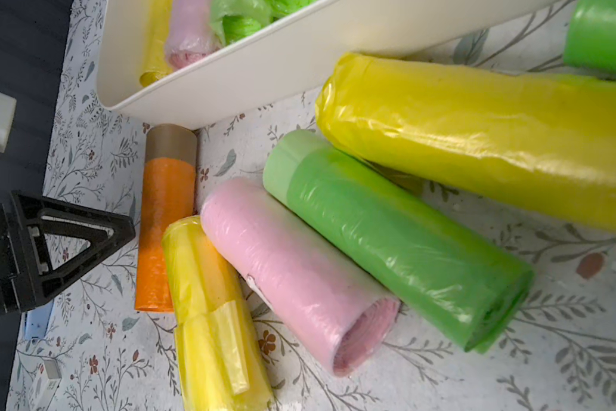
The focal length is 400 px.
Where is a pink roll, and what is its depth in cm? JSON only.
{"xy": [331, 303], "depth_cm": 19.4}
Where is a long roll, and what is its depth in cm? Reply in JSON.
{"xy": [582, 149], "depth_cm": 14.1}
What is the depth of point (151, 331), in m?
0.373
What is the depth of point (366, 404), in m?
0.224
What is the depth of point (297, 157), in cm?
23.2
